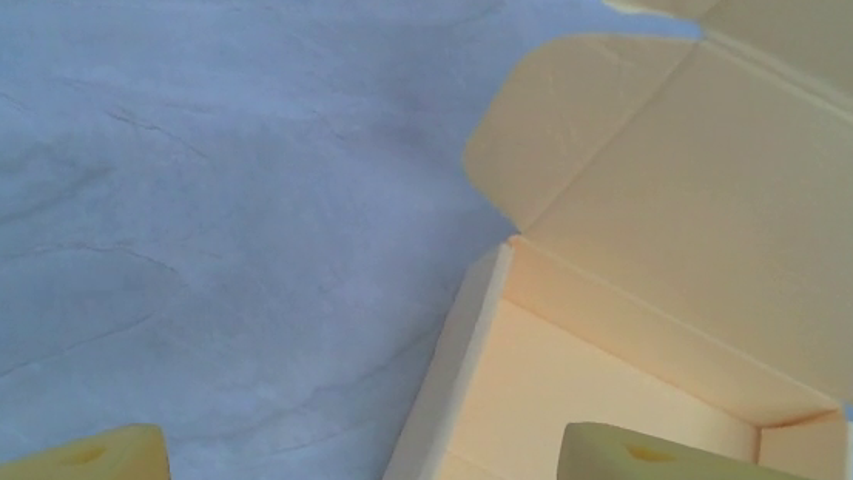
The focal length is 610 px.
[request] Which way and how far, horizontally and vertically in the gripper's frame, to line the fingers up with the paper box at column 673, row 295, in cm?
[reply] right 11.6 cm, down 4.8 cm
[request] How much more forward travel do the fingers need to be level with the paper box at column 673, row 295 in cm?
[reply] 12.0 cm
